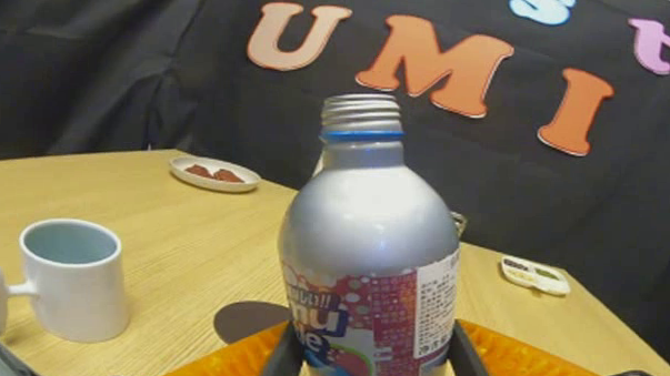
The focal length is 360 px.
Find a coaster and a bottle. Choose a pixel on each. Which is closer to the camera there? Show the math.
Coaster: at (243, 319), depth ≈ 31.2 cm
Bottle: at (371, 286), depth ≈ 10.8 cm
Depths: 10.8 < 31.2
Closer to the camera: bottle
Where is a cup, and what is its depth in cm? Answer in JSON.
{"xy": [71, 278], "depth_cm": 15.5}
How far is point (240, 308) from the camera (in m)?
0.330
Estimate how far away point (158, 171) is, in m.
0.716
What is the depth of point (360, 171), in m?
0.119
